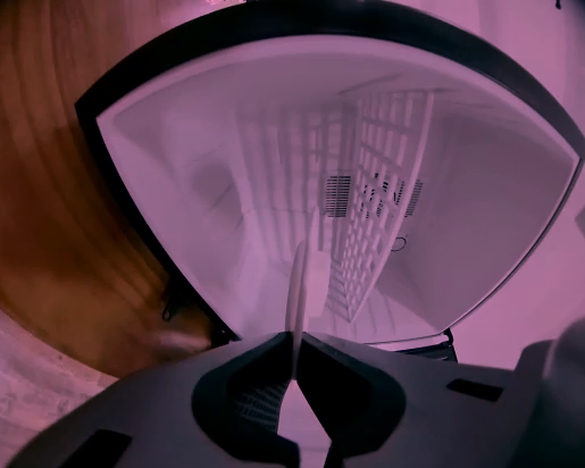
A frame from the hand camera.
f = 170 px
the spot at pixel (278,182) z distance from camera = 32.9 cm.
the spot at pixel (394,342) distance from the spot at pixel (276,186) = 40.8 cm.
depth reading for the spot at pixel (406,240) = 40.8 cm.
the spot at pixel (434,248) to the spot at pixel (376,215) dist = 24.9 cm.
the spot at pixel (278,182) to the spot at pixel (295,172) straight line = 3.7 cm.
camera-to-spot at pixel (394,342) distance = 29.0 cm.
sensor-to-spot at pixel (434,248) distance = 33.5 cm.
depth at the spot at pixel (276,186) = 33.6 cm.
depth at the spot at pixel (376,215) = 22.5 cm.
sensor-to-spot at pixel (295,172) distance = 31.7 cm.
